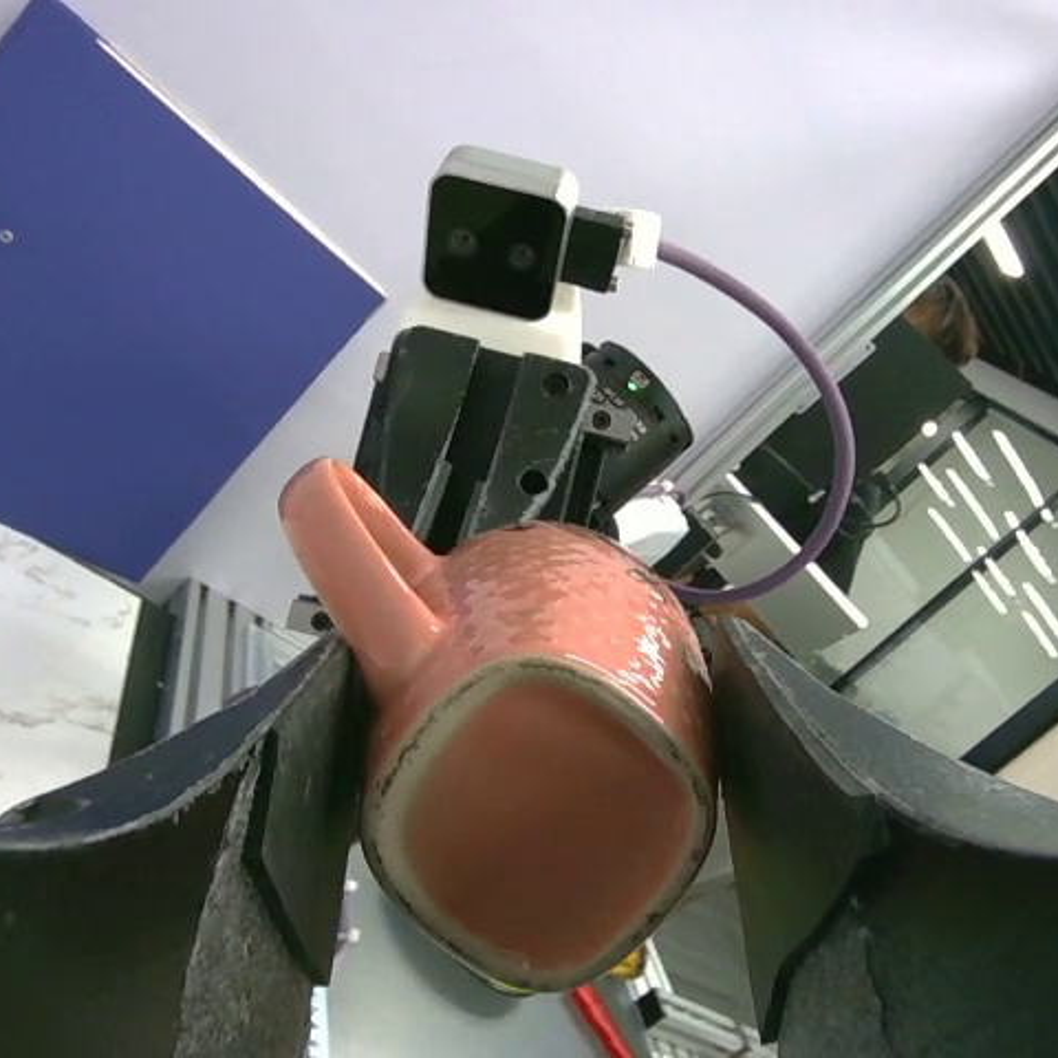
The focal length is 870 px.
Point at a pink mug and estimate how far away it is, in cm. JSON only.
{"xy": [536, 825], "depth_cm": 11.8}
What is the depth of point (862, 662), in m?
4.40
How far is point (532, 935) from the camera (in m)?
0.12
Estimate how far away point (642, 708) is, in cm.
11.6
